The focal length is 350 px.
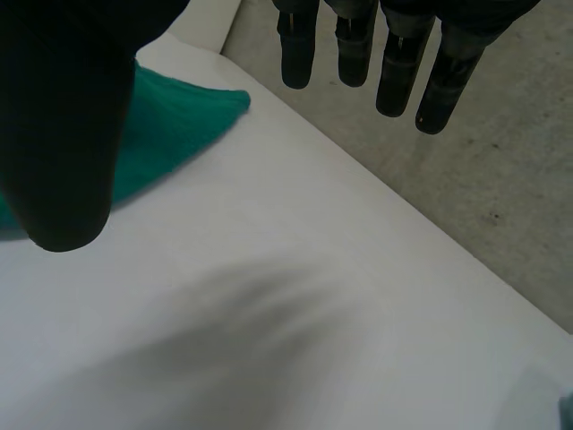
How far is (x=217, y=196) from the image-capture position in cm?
34.9

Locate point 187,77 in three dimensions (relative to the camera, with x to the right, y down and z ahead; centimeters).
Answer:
(-16.6, -23.4, 61.1)

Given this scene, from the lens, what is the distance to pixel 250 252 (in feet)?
1.001

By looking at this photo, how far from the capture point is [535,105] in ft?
1.800

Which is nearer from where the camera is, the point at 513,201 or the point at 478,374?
the point at 478,374

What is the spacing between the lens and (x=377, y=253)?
0.418 metres

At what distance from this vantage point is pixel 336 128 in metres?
0.772

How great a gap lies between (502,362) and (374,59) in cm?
57.4

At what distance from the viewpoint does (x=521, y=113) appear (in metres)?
0.561

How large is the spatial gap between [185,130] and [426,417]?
374 mm

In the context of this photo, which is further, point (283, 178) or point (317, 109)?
point (317, 109)

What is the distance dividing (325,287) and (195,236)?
123 mm

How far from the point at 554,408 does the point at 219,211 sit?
37.3 centimetres

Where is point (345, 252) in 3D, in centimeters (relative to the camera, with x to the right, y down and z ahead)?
(6.7, 4.4, 38.4)

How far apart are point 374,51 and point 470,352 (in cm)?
58.1

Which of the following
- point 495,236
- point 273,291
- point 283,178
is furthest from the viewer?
point 495,236

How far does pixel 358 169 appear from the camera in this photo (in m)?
0.681

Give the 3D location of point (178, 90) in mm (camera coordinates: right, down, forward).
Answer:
(-154, -180, 518)

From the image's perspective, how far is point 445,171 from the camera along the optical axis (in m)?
0.640

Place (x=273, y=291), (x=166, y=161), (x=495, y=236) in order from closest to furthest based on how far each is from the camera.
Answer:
(x=273, y=291)
(x=166, y=161)
(x=495, y=236)

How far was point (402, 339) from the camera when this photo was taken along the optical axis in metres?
0.310

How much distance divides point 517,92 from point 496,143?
0.275ft

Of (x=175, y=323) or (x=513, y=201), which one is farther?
(x=513, y=201)
